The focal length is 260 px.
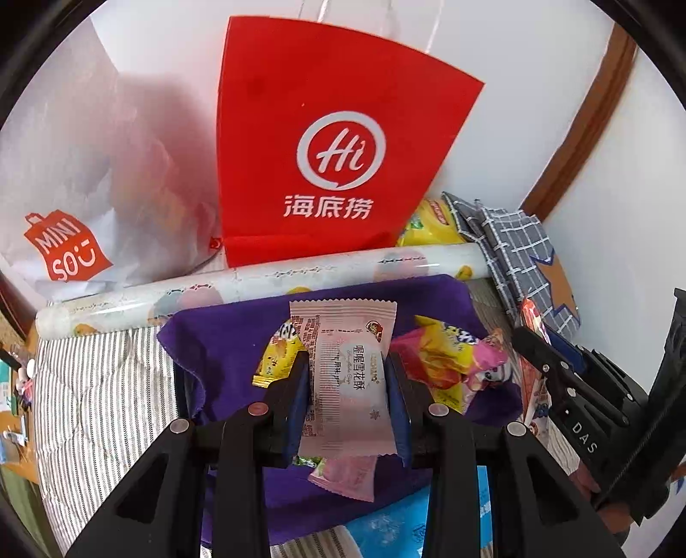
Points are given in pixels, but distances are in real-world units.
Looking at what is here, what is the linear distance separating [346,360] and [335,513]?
0.14 meters

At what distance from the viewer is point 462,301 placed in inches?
12.85

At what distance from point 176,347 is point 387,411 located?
186 mm

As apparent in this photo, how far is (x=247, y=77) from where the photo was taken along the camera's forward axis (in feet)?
0.44

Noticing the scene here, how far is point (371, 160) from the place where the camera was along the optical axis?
233mm

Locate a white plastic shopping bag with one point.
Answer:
(85,206)

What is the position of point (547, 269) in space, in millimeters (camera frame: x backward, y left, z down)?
(-433, -412, -46)

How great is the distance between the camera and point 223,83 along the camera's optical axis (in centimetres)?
13.1

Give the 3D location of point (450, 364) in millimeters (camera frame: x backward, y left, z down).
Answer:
(-202, -84, 60)

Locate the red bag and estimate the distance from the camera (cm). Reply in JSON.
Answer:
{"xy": [334, 142], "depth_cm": 20.8}

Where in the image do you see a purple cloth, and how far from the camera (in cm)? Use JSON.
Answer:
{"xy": [223, 339], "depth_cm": 23.2}

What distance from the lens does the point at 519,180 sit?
0.48 metres

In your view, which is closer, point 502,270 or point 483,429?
point 483,429

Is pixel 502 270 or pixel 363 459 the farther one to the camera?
pixel 502 270

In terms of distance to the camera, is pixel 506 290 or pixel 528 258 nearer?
pixel 506 290

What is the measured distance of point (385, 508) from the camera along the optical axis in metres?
0.14

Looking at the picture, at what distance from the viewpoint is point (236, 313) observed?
0.23m

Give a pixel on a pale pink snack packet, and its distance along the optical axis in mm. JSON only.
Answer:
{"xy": [345, 378], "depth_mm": 109}

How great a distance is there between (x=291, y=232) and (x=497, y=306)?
0.34 meters

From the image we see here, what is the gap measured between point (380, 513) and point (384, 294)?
0.736 ft

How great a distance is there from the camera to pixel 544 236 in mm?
457
